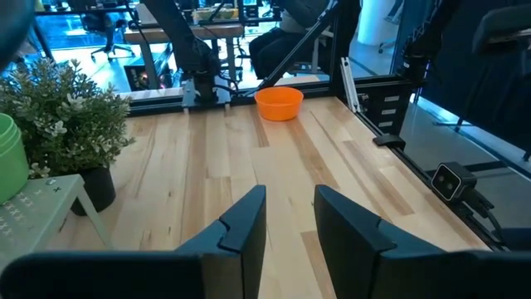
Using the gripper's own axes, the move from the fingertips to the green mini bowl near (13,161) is 24.6 centimeters left, 3.7 centimeters down and 13.1 centimeters forward.
